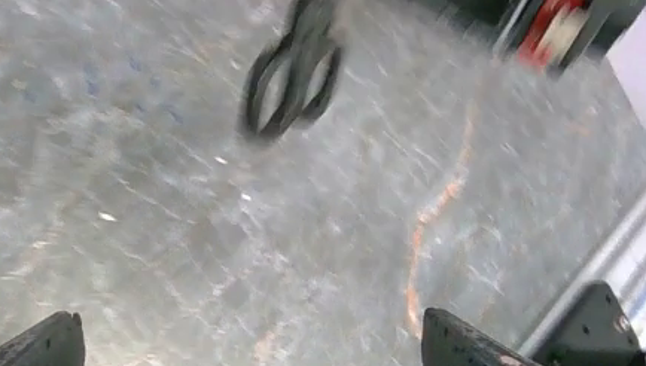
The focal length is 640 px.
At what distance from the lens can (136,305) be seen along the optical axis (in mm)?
305

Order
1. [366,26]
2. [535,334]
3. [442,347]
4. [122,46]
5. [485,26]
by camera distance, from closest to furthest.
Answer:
[442,347], [485,26], [122,46], [366,26], [535,334]

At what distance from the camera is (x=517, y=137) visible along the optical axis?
1.659 ft

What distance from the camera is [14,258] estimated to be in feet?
0.909

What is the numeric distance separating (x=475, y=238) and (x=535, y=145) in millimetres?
108

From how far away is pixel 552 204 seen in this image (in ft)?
1.682

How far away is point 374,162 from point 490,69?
0.146 metres

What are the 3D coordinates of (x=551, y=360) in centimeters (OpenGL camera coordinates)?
(15.9, -12.5, -45.7)

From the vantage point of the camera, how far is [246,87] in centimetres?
37.4

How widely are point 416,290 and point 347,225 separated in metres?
0.065

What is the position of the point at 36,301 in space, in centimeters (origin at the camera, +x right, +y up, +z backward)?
(-13.1, -5.4, -27.8)

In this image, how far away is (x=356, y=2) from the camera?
440mm

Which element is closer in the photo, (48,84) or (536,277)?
(48,84)

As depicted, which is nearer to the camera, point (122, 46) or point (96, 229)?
point (96, 229)

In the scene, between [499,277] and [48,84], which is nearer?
[48,84]

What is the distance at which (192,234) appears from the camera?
1.088ft

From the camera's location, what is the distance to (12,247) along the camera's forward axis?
0.278 m

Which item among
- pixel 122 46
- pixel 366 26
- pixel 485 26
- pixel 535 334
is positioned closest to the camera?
pixel 485 26

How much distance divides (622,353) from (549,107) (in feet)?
0.667

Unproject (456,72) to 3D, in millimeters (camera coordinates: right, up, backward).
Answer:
(93, 78, -481)

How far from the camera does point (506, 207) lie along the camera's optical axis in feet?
1.577

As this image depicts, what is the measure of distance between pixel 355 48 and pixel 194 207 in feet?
0.529

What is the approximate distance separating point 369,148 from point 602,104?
268mm
